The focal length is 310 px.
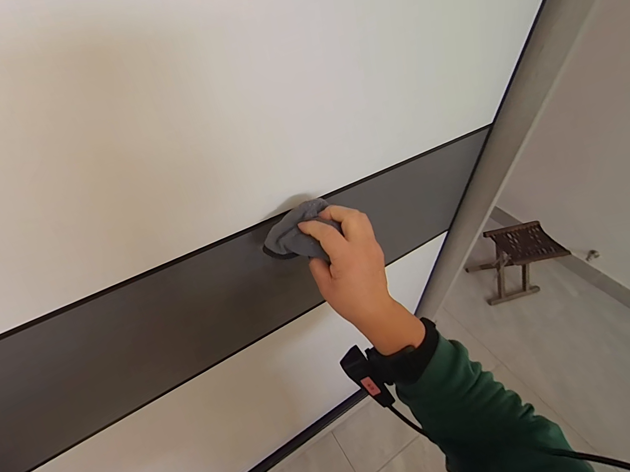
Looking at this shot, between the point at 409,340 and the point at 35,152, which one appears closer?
the point at 409,340

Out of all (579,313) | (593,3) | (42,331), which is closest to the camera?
(593,3)

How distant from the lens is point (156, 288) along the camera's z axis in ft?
2.228

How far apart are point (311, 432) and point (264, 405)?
0.630ft

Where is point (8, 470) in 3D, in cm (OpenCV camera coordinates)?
(-41.5, 31.8, 42.0)

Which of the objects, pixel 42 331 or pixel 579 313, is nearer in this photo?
pixel 42 331

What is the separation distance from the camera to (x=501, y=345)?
1.367 m

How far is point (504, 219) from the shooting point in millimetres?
1839

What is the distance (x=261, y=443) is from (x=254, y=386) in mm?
176

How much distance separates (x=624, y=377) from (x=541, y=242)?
632mm

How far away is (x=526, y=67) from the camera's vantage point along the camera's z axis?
0.472 meters

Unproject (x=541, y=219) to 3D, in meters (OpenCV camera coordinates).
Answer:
(1.192, -0.087, 1.628)

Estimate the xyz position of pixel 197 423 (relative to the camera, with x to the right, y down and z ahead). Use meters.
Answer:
(-0.364, 0.582, 0.961)

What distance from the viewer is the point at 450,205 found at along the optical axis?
2.094ft

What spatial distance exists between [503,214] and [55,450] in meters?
2.087

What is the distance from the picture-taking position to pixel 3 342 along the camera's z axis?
455 millimetres

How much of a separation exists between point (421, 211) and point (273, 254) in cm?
45.1

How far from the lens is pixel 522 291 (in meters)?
1.529

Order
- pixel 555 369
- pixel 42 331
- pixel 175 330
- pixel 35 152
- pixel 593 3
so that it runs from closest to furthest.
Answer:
pixel 593 3, pixel 35 152, pixel 42 331, pixel 175 330, pixel 555 369

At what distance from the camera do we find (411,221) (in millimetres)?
709

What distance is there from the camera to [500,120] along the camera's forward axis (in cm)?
54.2

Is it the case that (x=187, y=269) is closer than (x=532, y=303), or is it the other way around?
(x=187, y=269)

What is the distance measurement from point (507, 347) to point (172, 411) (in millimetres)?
1350
